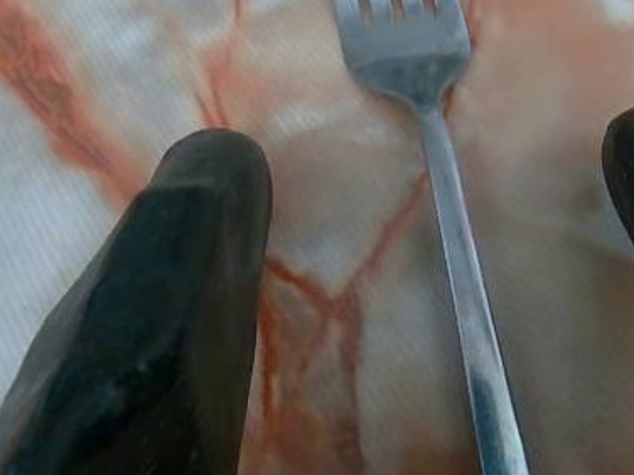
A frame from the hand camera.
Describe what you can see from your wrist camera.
I can see a metal utensil lying on a pale surface with a reddish-brown, vein-like pattern. Two dark gripper fingers are in view, a large one on the left and just the edge of another on the right.
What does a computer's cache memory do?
It keeps frequently used data close to the processor so that it can be reached more quickly.
What's the z-distance of the fork at pixel [429, 120] from the camera (inches)?
~4.7in
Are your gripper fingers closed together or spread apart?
They are spread apart, with a gap between them.
